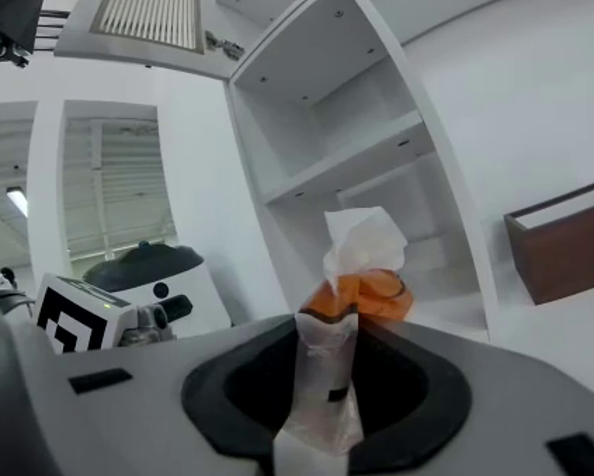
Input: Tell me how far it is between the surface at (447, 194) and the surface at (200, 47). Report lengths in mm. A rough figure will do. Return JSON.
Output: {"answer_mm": 565}
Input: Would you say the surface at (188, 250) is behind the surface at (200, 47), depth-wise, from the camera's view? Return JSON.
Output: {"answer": true}
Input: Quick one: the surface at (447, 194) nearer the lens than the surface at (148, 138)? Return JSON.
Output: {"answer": true}
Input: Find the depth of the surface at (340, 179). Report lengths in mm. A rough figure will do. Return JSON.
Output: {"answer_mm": 323}
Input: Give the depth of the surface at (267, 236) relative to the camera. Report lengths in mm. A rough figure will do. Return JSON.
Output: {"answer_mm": 347}
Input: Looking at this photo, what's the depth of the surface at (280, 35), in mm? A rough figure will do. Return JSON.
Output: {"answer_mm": 249}
